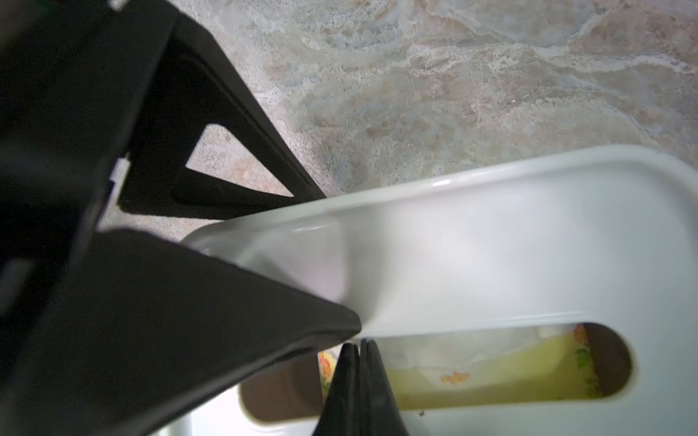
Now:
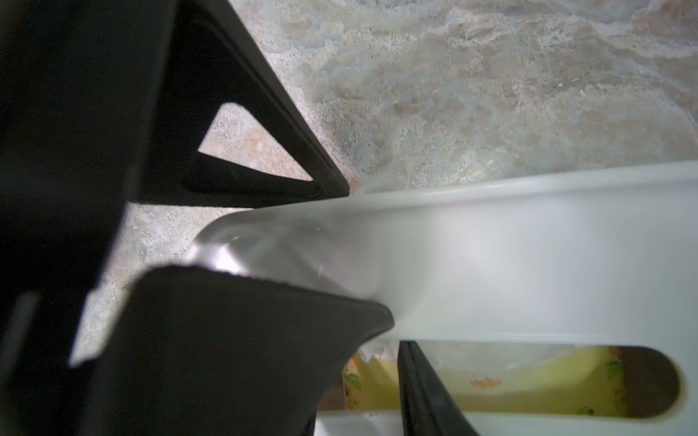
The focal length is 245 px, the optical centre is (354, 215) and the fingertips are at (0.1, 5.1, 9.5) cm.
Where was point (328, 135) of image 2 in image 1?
[309, 160]
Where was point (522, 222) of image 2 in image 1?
[481, 211]
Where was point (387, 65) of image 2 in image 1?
[358, 96]
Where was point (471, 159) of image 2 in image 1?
[440, 172]
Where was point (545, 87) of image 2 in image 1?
[500, 103]
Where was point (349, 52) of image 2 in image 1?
[324, 87]
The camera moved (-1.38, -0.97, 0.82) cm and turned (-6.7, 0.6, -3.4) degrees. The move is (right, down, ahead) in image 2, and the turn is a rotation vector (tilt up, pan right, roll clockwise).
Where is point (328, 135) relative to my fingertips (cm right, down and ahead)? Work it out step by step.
In image 1: (309, 160)
Lens distortion: small
Corrected for the turn = (309, 160) rotated by (6.7, -0.6, 3.4) degrees = (309, 126)
Disparity in x = 309 - 328 = -19 px
Pixels from centre = 309 - 354 = -45 px
Depth = (focal length * move right - pixels from centre * move ahead) / disparity = (245 * (-1.38) - (-45) * 0.82) / (-19) = (-338.1 - (-36.9)) / (-19) = -301.2 / (-19) = 15.9 cm
Right of the camera: about -1.7 cm
Down from the camera: about -4.8 cm
Offset = (right, down, depth) - fingertips = (-1.7, -4.8, 15.9) - (0.1, 5.1, 9.5) = (-1.8, -9.9, 6.4) cm
If I closed now, would that point be between the fingertips? no
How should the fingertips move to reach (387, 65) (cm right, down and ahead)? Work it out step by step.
In image 1: (358, 96)
Lens distortion: small
Corrected for the turn = (358, 96) rotated by (6.7, -0.6, 3.4) degrees = (364, 59)
Disparity in x = 364 - 387 = -23 px
Pixels from centre = 364 - 354 = 10 px
Depth = (focal length * move right - pixels from centre * move ahead) / disparity = (245 * (-1.38) - 10 * 0.82) / (-23) = (-338.1 - 8.2) / (-23) = -346.3 / (-23) = 15.1 cm
Right of the camera: about 2.0 cm
Down from the camera: about -8.7 cm
Offset = (right, down, depth) - fingertips = (2.0, -8.7, 15.1) - (0.1, 5.1, 9.5) = (1.9, -13.8, 5.6) cm
If I closed now, would that point be between the fingertips? no
